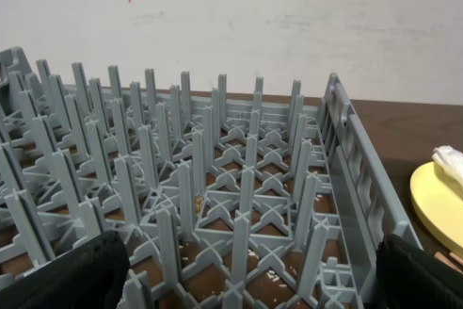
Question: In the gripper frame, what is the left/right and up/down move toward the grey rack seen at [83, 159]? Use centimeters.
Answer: It's 21.1 cm to the left and 11.8 cm down.

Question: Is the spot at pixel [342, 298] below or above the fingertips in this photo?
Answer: The spot at pixel [342, 298] appears below the fingertips in the photo.

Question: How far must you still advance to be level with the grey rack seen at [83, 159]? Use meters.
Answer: 0.260 m in the pointing direction.

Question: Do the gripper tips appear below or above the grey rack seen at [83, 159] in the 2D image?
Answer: The gripper tips appear below the grey rack seen at [83, 159] in the 2D image.

